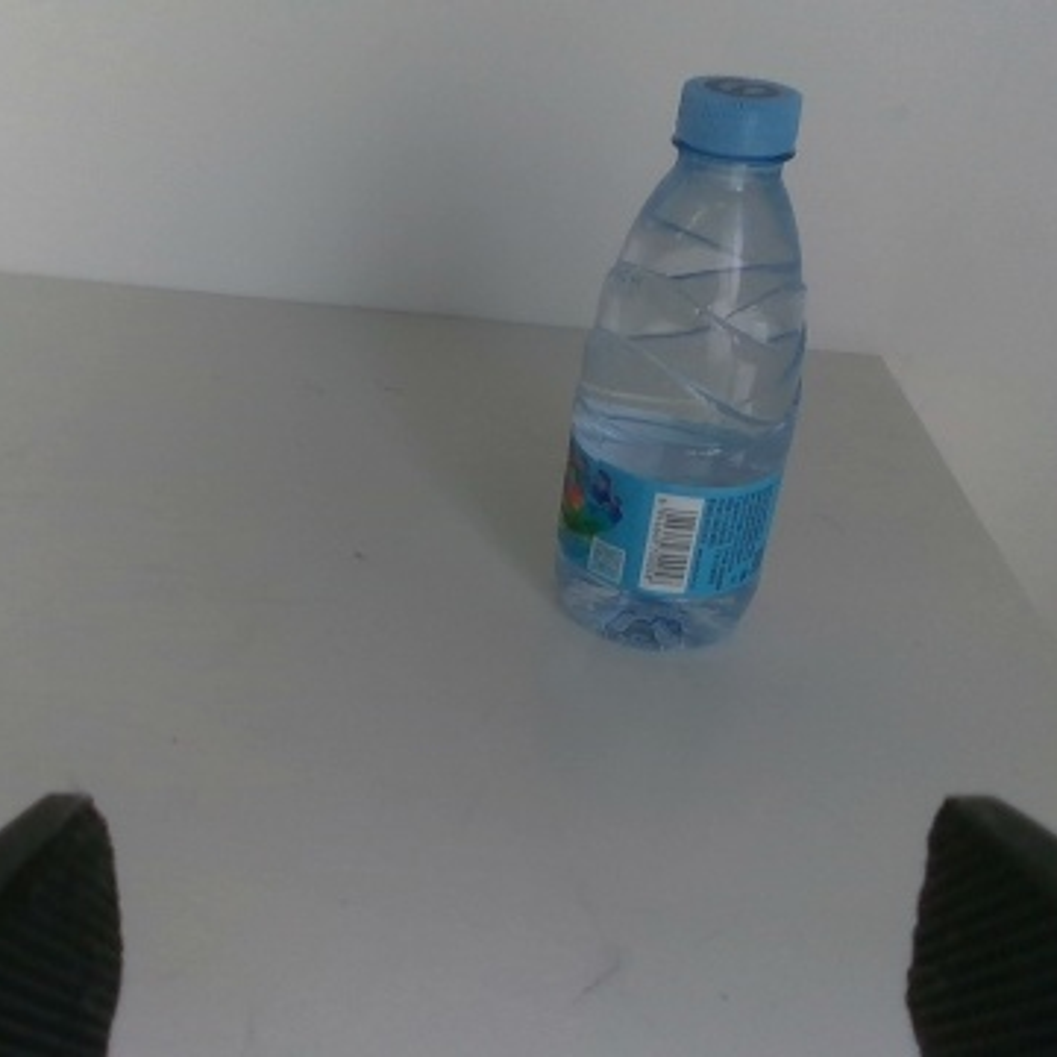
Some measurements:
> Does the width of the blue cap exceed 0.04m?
No
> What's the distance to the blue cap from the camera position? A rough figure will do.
Around 0.34m
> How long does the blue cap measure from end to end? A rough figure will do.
Around 0.03m
